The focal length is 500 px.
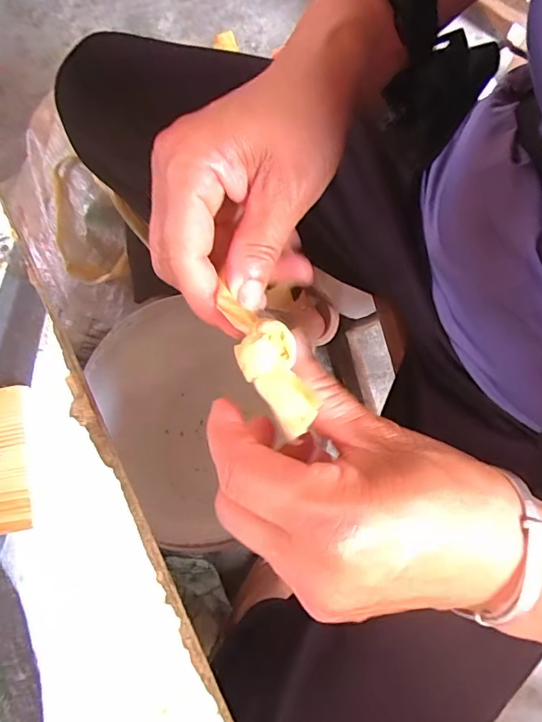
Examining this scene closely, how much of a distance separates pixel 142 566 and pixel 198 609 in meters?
0.41

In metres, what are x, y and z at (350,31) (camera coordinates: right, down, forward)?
(0.033, -0.139, 0.209)

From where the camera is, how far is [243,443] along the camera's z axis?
179 mm

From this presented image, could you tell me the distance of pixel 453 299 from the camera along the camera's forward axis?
32.5 centimetres

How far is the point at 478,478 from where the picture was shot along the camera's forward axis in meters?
0.18

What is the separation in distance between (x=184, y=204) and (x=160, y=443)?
23.42 inches

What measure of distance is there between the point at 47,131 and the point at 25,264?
41.9 centimetres

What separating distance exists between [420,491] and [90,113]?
0.41 metres

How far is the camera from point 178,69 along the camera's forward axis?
1.352 ft

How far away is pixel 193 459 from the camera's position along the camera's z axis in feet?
2.49

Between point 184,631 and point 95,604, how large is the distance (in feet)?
0.15

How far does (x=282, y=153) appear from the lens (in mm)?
197

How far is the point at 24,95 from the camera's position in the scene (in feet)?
2.88

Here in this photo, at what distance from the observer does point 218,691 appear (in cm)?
24.1

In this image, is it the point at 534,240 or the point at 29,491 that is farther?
the point at 534,240

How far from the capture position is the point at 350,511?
0.15 metres

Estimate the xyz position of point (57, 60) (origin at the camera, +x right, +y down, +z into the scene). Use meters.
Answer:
(-0.396, -0.557, 0.915)

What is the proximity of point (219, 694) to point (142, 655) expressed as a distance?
0.04m

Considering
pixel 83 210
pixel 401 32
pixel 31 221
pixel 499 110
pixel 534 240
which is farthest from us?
pixel 31 221

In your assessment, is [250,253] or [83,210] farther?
[83,210]

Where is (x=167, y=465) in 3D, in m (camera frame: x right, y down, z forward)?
(-0.155, 0.157, 0.747)

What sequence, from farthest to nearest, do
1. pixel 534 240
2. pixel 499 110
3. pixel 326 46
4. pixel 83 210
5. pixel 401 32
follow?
pixel 83 210 > pixel 499 110 > pixel 534 240 > pixel 401 32 > pixel 326 46

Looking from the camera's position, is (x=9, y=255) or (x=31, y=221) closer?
(x=9, y=255)
